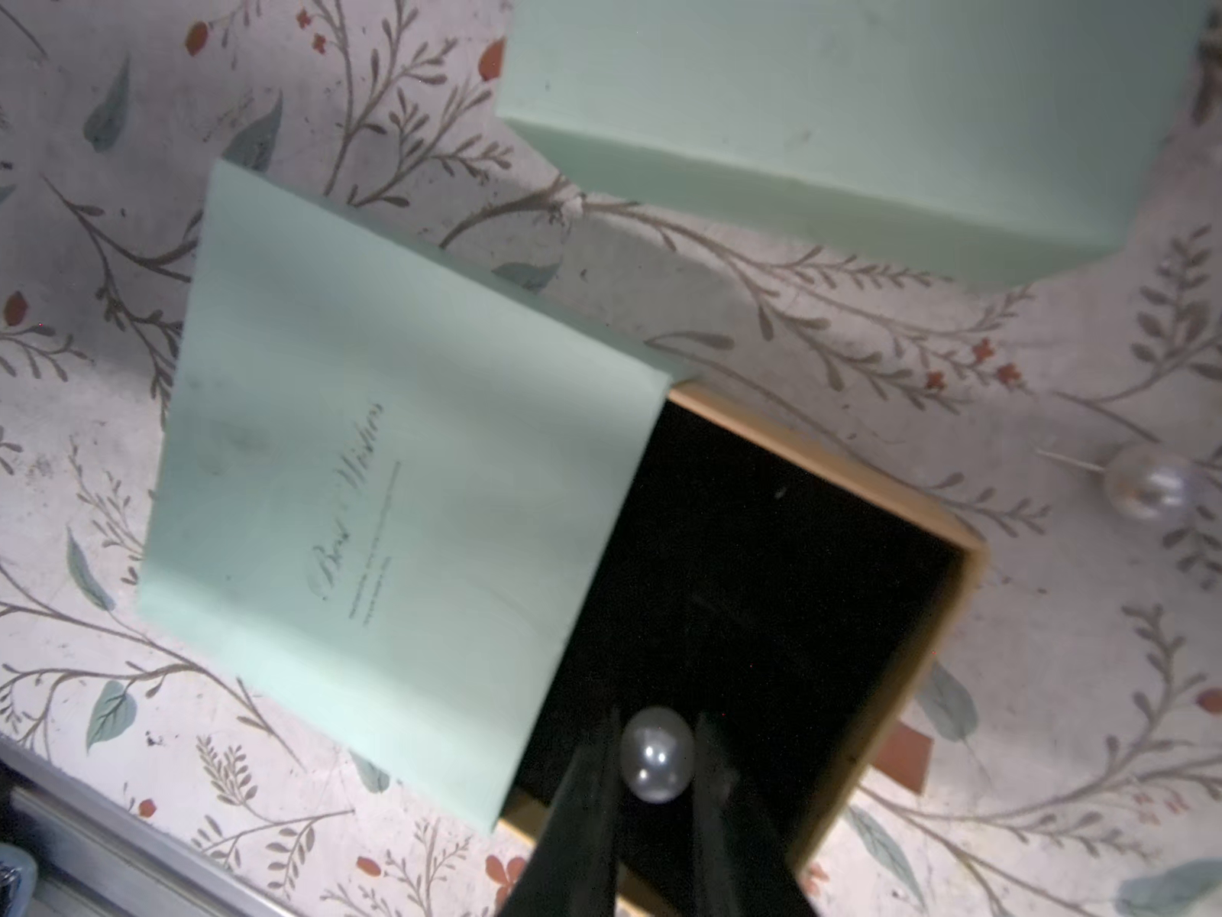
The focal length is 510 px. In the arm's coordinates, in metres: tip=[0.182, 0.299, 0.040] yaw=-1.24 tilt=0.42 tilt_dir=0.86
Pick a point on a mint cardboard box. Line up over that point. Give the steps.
Mint cardboard box: pixel (396, 445)
Spot straight below the gripper: (694, 659)
Gap right in the picture ≈ -0.049 m
Gap up in the picture ≈ 0.051 m
Picture right, in the arm's axes = (cos(yaw), sin(yaw)) = (cos(-1.24), sin(-1.24)) = (0.325, -0.946)
Picture up, in the arm's axes = (-sin(yaw), cos(yaw)) = (0.946, 0.325)
Move = gap right × picture right + gap up × picture up = -0.049 × (0.325, -0.946) + 0.051 × (0.946, 0.325) = (0.032, 0.063) m
New position = tip + move = (0.182, 0.299) + (0.032, 0.063) = (0.214, 0.362) m
Distance to move = √(0.032² + 0.063²) = 0.071 m
Lined up to begin with (within 0.02 m)? 0.071 ≥ 0.02, so no
